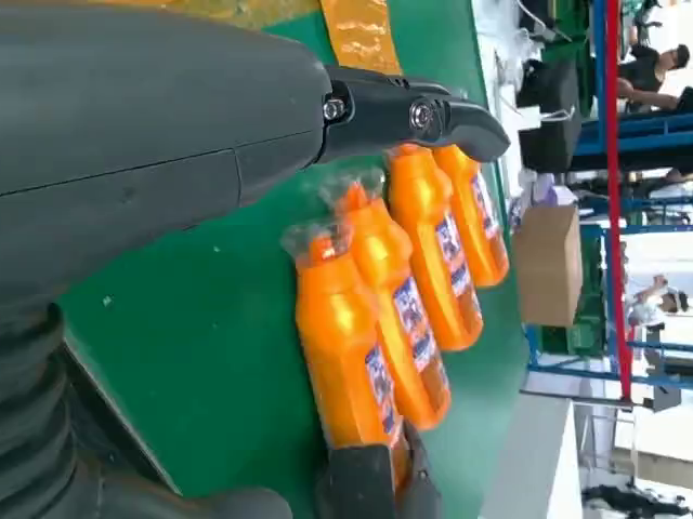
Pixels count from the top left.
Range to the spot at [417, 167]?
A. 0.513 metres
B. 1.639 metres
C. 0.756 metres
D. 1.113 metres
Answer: A. 0.513 metres
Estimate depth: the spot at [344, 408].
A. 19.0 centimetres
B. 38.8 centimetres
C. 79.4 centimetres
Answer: B. 38.8 centimetres
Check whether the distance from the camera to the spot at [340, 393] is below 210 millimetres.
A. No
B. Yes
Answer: A. No
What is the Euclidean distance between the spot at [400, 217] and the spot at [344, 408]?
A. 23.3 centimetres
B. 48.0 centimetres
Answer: A. 23.3 centimetres
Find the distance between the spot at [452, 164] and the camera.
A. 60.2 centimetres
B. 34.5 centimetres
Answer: A. 60.2 centimetres
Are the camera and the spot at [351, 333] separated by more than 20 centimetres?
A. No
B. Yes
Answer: B. Yes
